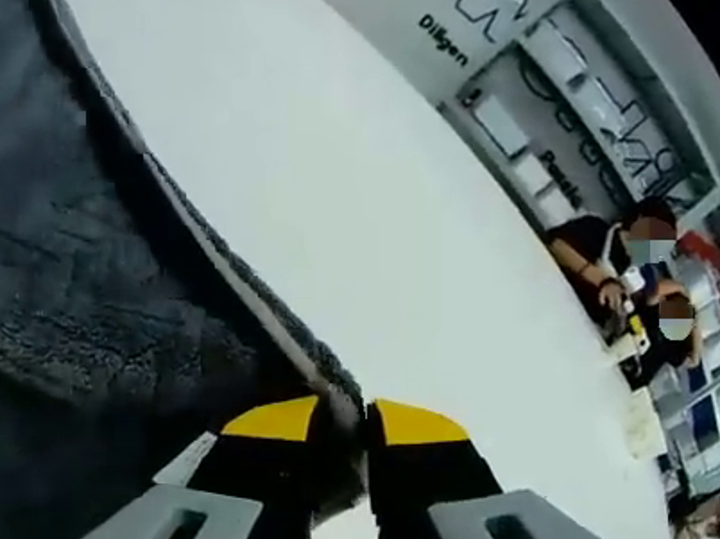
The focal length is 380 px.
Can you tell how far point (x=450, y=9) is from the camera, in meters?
About 2.135 meters.

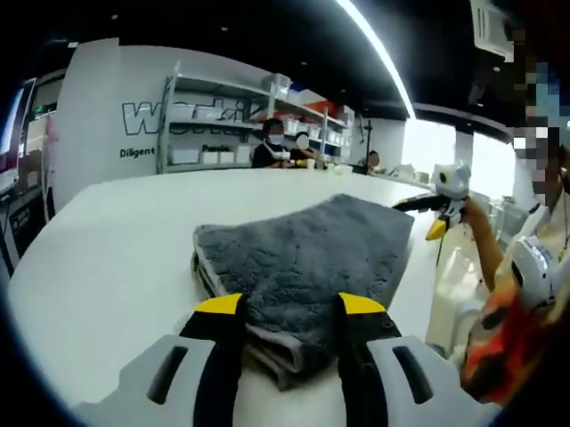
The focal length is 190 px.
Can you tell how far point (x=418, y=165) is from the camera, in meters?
About 4.691 meters.

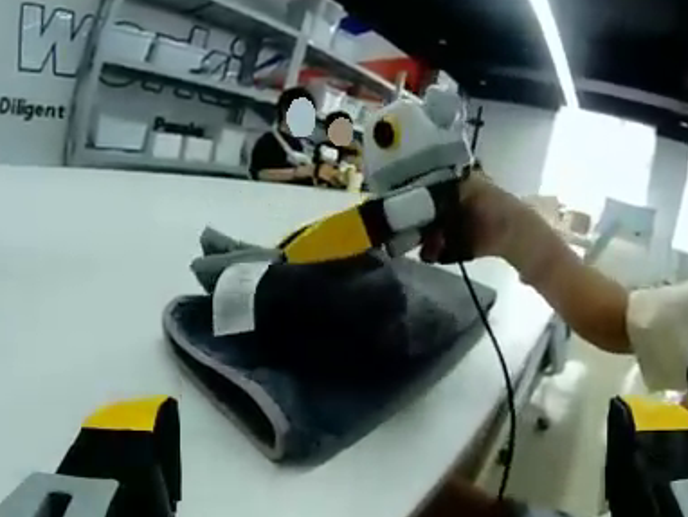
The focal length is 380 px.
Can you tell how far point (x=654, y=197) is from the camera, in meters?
About 4.348 meters.

